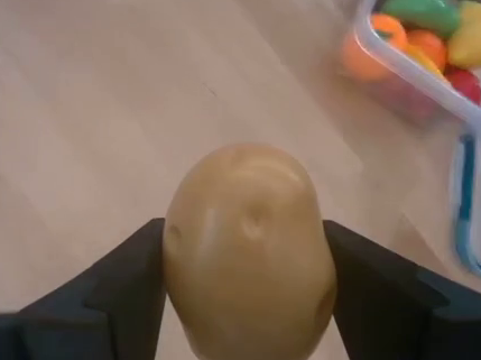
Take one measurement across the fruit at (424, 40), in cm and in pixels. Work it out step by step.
Actual size ≈ 4.2 cm
Edge pixels: (412, 30), (447, 60)
Size in the image = sqrt((447 - 412)^2 + (60 - 30)^2) = 46 px
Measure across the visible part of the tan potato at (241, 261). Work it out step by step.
Actual size ≈ 3.9 cm
Edge pixels: (166, 281), (326, 240)
Size in the image = sqrt((326 - 166)^2 + (281 - 240)^2) = 165 px
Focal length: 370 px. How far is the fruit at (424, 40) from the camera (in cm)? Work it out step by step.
Depth = focal length * actual size / size in the image = 370 * 4.2 / 46 = 33.8 cm
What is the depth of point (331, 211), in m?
0.304
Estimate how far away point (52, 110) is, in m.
0.267
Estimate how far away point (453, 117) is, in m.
0.355
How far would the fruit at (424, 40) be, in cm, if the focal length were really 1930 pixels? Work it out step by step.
Depth = focal length * actual size / size in the image = 1930 * 4.2 / 46 = 176.2 cm
